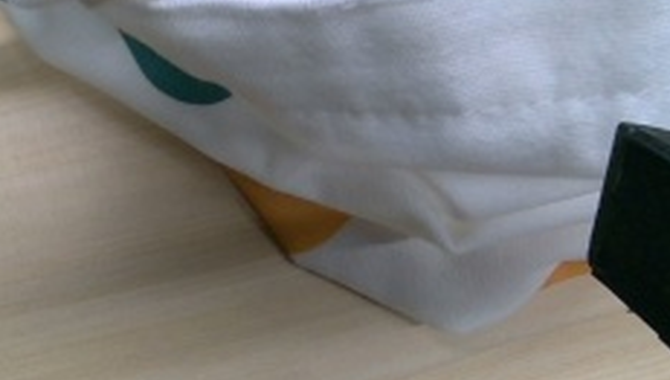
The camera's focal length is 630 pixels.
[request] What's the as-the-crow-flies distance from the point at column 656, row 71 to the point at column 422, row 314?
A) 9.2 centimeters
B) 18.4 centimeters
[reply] A
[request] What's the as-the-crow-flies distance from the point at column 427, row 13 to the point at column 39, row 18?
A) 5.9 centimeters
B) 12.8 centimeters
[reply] B
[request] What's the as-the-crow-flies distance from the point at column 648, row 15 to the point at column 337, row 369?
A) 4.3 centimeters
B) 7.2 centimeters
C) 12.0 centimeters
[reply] C
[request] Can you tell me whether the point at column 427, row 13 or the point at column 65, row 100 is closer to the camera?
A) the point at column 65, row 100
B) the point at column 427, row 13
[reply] B
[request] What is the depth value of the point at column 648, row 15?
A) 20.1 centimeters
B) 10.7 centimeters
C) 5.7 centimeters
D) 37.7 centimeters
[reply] B
